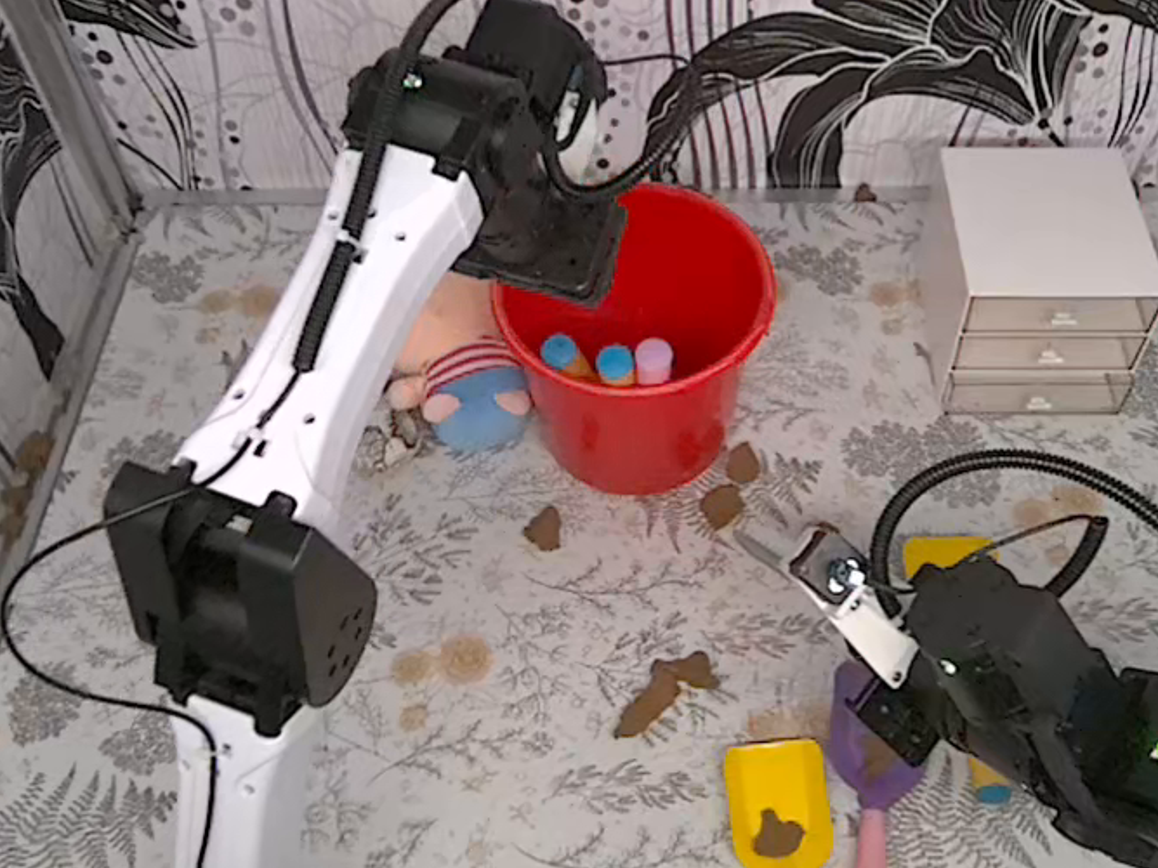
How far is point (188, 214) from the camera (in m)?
1.232
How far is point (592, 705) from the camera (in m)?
0.913
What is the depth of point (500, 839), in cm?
85.4
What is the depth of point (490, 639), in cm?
94.5
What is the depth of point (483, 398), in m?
0.988
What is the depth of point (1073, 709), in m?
0.593
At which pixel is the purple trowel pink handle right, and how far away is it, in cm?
(870, 771), 87.4 cm
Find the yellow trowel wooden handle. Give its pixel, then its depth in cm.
(780, 792), 86.3 cm
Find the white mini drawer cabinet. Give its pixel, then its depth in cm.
(1046, 285), 97.2 cm
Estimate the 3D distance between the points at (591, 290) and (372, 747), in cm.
37.8
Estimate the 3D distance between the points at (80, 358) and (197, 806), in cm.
68.5
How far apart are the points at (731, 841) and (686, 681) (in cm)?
11.6
